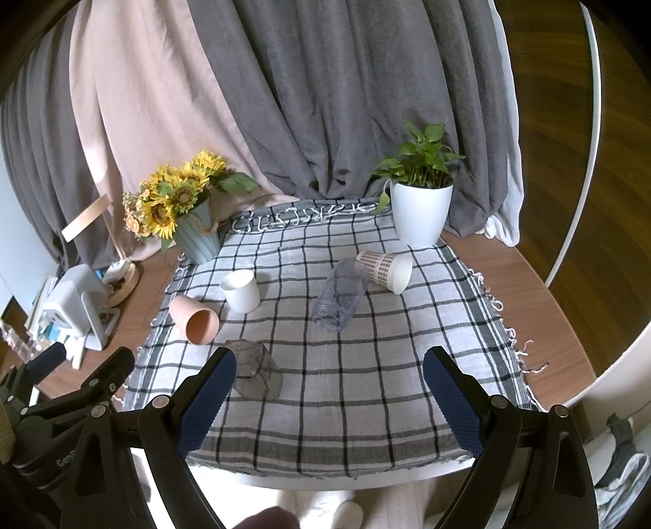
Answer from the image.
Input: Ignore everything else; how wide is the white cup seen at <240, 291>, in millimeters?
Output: Approx. 63 mm
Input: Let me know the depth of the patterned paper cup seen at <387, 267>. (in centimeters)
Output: Approx. 42.2 cm
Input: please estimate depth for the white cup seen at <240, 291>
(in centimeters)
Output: Approx. 41.9 cm
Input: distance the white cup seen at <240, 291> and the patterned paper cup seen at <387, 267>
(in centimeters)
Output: Approx. 25.8 cm
